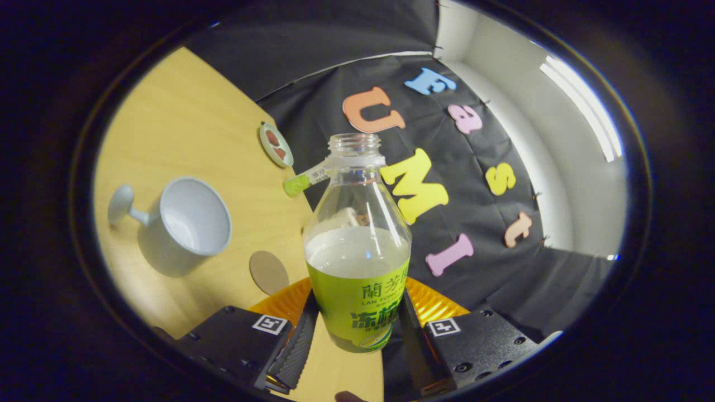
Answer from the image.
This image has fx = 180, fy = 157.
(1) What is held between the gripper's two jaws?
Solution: A clear bottle with a green label
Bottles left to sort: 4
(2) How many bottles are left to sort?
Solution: 4 bottles
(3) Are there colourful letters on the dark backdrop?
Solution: Yes, several colourful letters are on the dark backdrop.
(4) distance from camera to the spot at pixel (x=411, y=293), in centimetres? Tell me briefly.
Solution: Maybe 10.8cm.
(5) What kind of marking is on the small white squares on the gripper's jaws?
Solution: A black square marker pattern
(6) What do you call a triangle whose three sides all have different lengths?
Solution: It is called a scalene triangle.
(7) How far is the point seen at (x=285, y=304) from where the picture was taken, in centimetres? Tell me briefly.
Solution: Its depth is about 9.0cm.
(8) Which is the more distant of the bottle seen at (x=357, y=262) and the spot at pixel (x=495, y=169)? Tell me briefly.
Solution: Farther: the spot at pixel (x=495, y=169)
(9) Of the two, the small round coaster seen at (x=268, y=272) and the spot at pixel (x=297, y=286), which one is farther back? Tell me briefly.
Solution: It would be the small round coaster seen at (x=268, y=272).
